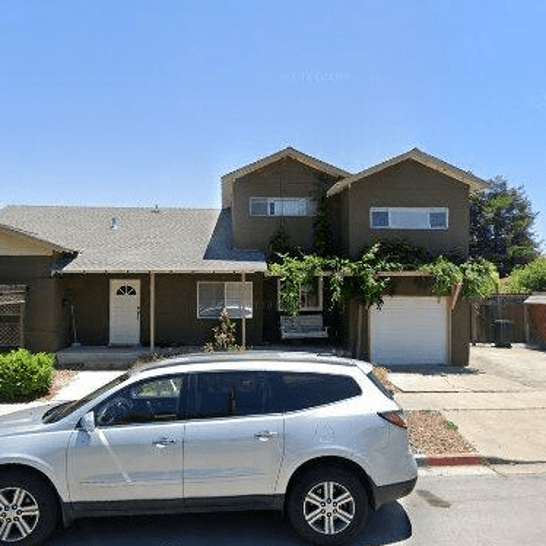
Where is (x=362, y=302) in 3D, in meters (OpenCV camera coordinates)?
(2.68, 0.92, 15.60)

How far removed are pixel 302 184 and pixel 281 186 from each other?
2.54 ft

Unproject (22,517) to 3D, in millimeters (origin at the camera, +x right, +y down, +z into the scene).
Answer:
(-2260, 2205, 4480)

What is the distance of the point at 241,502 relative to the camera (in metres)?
4.64

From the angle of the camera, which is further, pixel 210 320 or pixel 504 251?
pixel 504 251

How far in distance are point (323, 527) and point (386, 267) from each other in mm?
11382

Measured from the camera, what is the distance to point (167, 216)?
839 inches

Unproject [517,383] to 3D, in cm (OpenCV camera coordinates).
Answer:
(603, 274, 1292)

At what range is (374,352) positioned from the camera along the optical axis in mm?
15699

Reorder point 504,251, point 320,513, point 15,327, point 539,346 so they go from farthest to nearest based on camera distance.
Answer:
1. point 504,251
2. point 539,346
3. point 15,327
4. point 320,513

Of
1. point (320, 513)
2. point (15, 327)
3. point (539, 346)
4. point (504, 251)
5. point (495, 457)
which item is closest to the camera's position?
point (320, 513)

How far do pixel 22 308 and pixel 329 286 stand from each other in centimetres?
922

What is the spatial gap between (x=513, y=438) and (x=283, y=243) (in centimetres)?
1075

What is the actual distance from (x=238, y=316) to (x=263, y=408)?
39.9ft

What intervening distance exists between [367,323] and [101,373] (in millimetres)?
7941

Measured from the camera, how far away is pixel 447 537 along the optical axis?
4848mm

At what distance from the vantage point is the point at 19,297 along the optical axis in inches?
584

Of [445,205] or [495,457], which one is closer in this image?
[495,457]

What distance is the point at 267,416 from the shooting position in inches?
186

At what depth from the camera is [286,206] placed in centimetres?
1810

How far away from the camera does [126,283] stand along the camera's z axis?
1717cm

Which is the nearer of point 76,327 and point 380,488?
point 380,488

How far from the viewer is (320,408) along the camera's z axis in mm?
4802
